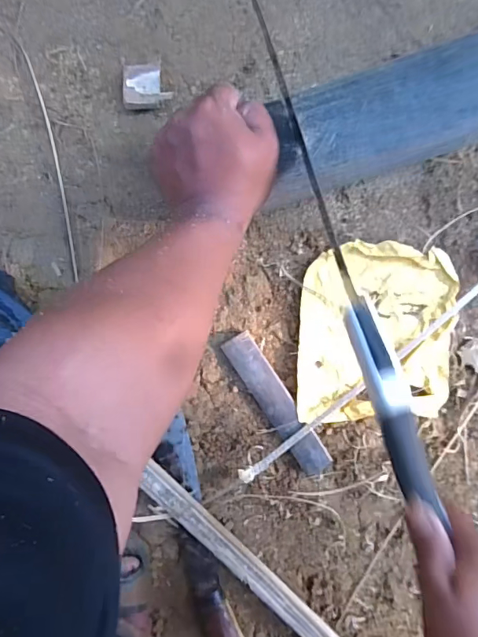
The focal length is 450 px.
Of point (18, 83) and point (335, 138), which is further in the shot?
point (18, 83)

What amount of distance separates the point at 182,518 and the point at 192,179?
33.4cm

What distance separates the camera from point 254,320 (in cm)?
47.0

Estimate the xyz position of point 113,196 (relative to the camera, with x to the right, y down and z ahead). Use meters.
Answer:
(-0.131, -0.128, 0.470)

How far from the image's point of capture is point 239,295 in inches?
18.40

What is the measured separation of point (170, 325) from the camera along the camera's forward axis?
9.48 inches

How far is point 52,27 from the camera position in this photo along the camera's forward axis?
18.40 inches

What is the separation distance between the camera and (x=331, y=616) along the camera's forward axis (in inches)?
19.28

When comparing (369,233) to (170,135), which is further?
(369,233)

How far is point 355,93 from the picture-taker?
1.199 ft

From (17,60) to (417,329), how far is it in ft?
1.637

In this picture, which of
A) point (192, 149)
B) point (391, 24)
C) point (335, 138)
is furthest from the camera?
point (391, 24)

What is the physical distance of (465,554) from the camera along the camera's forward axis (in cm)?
30.4

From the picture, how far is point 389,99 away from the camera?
1.182 ft

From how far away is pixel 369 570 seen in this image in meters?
0.486

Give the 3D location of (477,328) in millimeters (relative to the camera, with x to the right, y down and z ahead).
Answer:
(248, 10, 468)

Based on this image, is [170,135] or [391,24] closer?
[170,135]

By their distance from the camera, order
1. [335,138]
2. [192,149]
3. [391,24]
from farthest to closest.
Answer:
[391,24] > [335,138] > [192,149]

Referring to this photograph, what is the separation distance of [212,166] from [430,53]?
210mm

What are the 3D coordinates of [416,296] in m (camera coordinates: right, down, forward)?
(0.184, -0.023, 0.468)

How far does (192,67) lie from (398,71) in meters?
0.204

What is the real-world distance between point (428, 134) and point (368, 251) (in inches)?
4.84

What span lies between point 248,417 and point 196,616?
0.727ft
